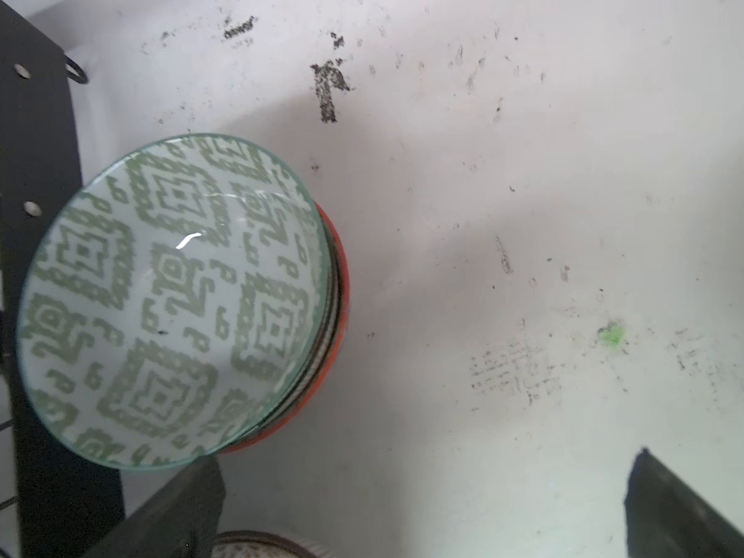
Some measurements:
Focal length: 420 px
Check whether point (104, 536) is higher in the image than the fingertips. no
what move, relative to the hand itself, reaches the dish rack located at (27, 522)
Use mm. 151 millimeters to the left, 75 millimeters down, 36 millimeters forward
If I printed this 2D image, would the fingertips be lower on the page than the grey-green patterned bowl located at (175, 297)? yes
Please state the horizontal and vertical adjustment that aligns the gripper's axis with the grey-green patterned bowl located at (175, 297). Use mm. 117 millimeters to the left, 25 millimeters down
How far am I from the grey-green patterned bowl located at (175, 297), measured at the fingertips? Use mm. 159 millimeters
